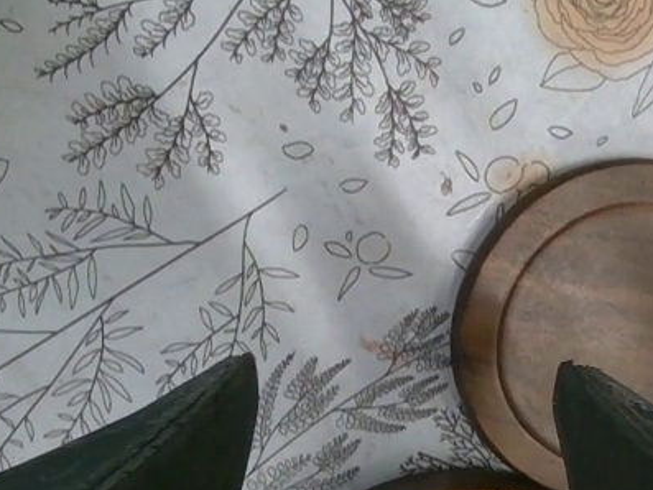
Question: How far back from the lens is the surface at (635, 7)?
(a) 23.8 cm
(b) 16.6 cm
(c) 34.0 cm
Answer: (b)

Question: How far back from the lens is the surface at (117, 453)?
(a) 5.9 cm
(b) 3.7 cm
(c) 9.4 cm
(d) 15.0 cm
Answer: (c)

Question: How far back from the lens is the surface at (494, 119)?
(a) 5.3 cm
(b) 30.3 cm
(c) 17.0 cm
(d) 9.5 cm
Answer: (c)

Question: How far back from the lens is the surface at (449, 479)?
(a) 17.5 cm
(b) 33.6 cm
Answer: (a)

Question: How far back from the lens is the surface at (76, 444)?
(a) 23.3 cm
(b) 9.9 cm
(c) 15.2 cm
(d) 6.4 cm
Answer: (b)

